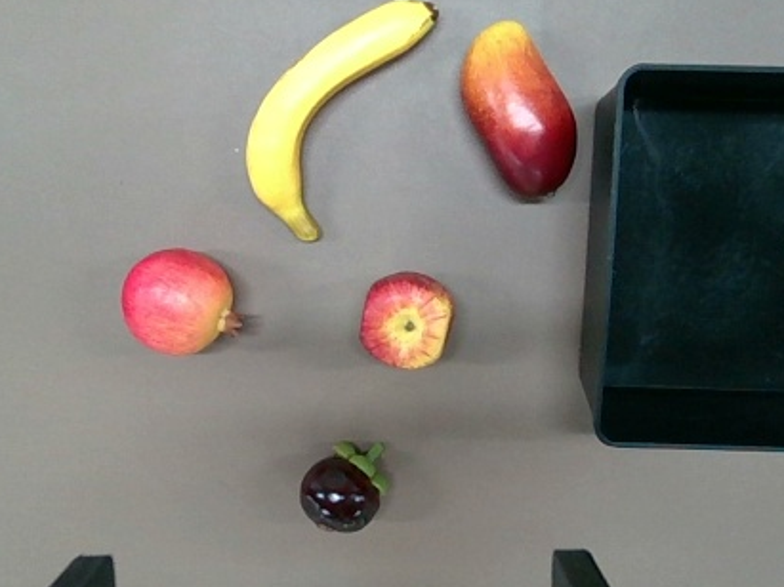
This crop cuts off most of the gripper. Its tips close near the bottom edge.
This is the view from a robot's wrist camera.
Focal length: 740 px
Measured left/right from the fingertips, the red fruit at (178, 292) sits 133 millimetres to the left.
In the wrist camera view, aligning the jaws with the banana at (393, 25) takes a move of 15 millimetres to the right and 213 millimetres up.
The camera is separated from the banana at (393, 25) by 505 millimetres.
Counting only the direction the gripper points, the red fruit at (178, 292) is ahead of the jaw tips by 347 millimetres.
